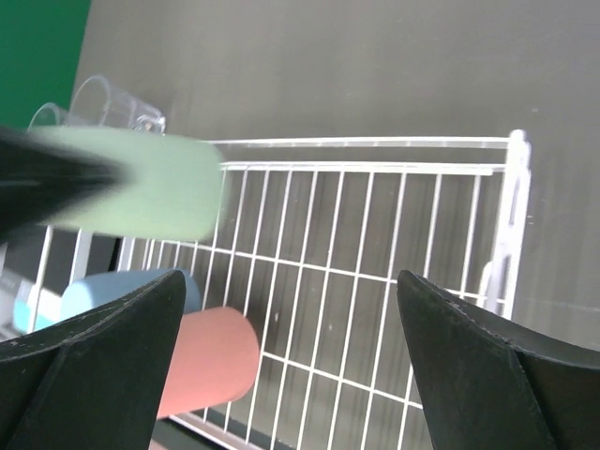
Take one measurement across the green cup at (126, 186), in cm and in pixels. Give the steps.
Actual size ≈ 6.6 cm
Endpoints: (122, 236), (132, 129)
Size in the image = √((132 − 122)² + (236 − 129)²) = 107 px
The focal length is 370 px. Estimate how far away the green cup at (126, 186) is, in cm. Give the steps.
Distance = focal length × actual size / size in the image = 370 × 6.6 / 107 = 22.8 cm
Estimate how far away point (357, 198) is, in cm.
34.8
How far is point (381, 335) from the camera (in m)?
0.32
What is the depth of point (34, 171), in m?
0.17
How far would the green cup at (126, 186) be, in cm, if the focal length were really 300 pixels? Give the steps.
Distance = focal length × actual size / size in the image = 300 × 6.6 / 107 = 18.5 cm
